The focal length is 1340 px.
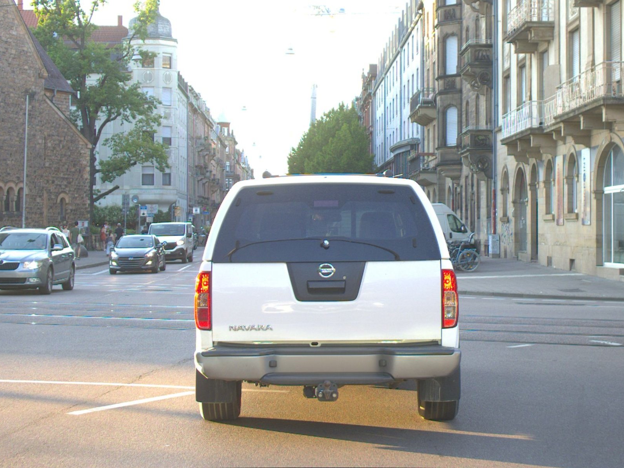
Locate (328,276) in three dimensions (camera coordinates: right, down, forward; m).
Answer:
(0.10, 0.26, 8.40)

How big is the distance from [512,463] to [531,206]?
144 feet

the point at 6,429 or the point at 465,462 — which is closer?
the point at 465,462

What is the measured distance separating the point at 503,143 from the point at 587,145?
18657mm

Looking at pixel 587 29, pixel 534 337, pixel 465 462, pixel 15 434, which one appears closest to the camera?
pixel 465 462

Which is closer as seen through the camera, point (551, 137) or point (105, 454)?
point (105, 454)

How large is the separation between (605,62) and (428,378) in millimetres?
31335

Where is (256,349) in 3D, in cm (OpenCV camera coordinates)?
(-35, 72, 840)

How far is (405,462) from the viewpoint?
27.3 feet

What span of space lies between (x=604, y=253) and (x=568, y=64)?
27.3 feet

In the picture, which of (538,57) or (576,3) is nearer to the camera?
(576,3)

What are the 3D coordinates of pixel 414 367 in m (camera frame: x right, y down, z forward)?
(0.64, 0.83, 8.33)

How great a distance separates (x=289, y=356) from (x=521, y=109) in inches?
1865

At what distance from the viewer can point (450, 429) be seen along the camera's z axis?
9253 mm

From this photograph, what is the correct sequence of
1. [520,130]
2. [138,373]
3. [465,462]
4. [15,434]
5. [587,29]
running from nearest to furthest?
[465,462] < [15,434] < [138,373] < [587,29] < [520,130]

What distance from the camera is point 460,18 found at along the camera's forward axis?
2675 inches

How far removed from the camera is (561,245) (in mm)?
44473

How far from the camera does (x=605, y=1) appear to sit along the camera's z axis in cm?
3682

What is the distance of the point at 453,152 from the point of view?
68.3 metres

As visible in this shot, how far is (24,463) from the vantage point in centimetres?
847

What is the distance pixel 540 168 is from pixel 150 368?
3617 centimetres

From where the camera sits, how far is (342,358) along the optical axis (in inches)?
332

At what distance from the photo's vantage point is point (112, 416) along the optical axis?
1043 centimetres
